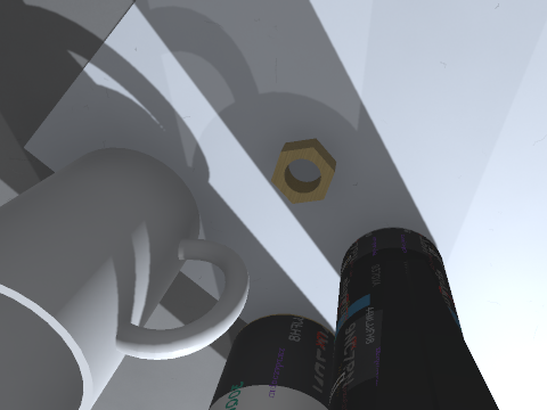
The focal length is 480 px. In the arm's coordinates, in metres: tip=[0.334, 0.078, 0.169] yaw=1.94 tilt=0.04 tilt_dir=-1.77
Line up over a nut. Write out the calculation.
Nut: at (300, 187)
Spot straight below the gripper: (384, 119)
Offset right in the image ≈ -0.039 m
Offset up in the image ≈ -0.030 m
Image right, in the arm's axes = (cos(yaw), sin(yaw)) = (cos(1.94), sin(1.94)) = (-0.361, 0.933)
Image up, in the arm's axes = (-sin(yaw), cos(yaw)) = (-0.933, -0.361)
Move = offset right * image right + offset up * image up = -0.039 * (-0.361, 0.933) + (-0.030) * (-0.933, -0.361) = (0.042, -0.026) m
New position = tip + move = (0.334, 0.078) + (0.042, -0.026) = (0.376, 0.052) m
Length of the move = sqrt(0.042^2 + (-0.026)^2) = 0.049 m
Lined up before moving (within 0.02 m)? 0.049 >= 0.02, so no
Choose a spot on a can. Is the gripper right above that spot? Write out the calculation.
Can: at (367, 310)
Spot straight below the gripper: (384, 119)
Offset right in the image ≈ -0.009 m
Offset up in the image ≈ -0.057 m
Image right, in the arm's axes = (cos(yaw), sin(yaw)) = (cos(1.94), sin(1.94)) = (-0.361, 0.933)
Image up, in the arm's axes = (-sin(yaw), cos(yaw)) = (-0.933, -0.361)
Move = offset right * image right + offset up * image up = -0.009 * (-0.361, 0.933) + (-0.057) * (-0.933, -0.361) = (0.056, 0.012) m
New position = tip + move = (0.334, 0.078) + (0.056, 0.012) = (0.390, 0.090) m
Length of the move = sqrt(0.056^2 + 0.012^2) = 0.057 m
Lined up (within 0.02 m)? 0.057 >= 0.02, so no
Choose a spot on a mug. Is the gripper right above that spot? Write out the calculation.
Mug: at (90, 280)
Spot straight below the gripper: (384, 119)
Offset right in the image ≈ -0.098 m
Offset up in the image ≈ -0.027 m
Image right, in the arm's axes = (cos(yaw), sin(yaw)) = (cos(1.94), sin(1.94)) = (-0.361, 0.933)
Image up, in the arm's axes = (-sin(yaw), cos(yaw)) = (-0.933, -0.361)
Move = offset right * image right + offset up * image up = -0.098 * (-0.361, 0.933) + (-0.027) * (-0.933, -0.361) = (0.061, -0.082) m
New position = tip + move = (0.334, 0.078) + (0.061, -0.082) = (0.395, -0.004) m
Length of the move = sqrt(0.061^2 + (-0.082)^2) = 0.102 m
Lined up (within 0.02 m)? 0.102 >= 0.02, so no
